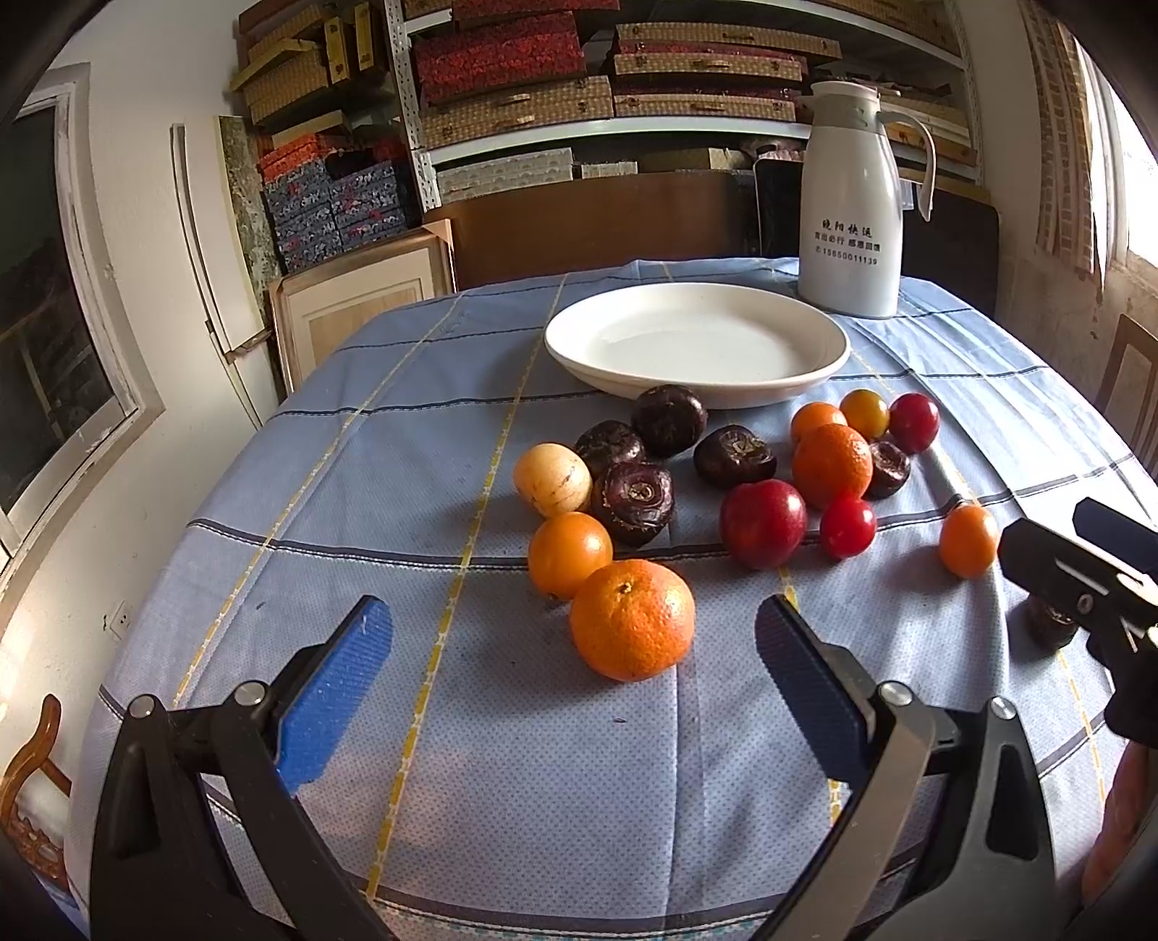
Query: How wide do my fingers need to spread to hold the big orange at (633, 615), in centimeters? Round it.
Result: Roughly 4 cm
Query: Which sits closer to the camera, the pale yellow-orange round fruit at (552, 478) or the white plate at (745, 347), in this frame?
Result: The pale yellow-orange round fruit
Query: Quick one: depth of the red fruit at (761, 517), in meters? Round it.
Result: Roughly 0.18 m
